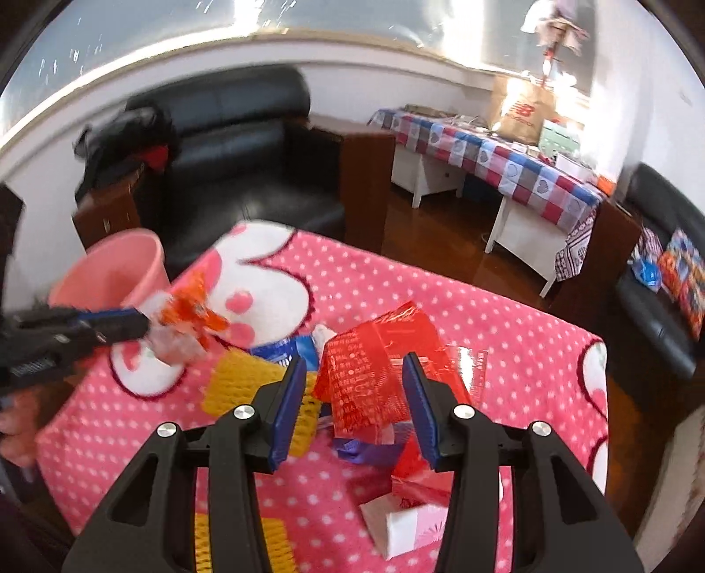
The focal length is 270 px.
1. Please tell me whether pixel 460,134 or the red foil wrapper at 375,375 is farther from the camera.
pixel 460,134
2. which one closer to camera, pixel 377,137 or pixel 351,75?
pixel 377,137
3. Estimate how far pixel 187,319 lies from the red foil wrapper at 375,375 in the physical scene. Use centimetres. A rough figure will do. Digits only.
12
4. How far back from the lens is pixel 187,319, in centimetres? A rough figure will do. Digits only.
15
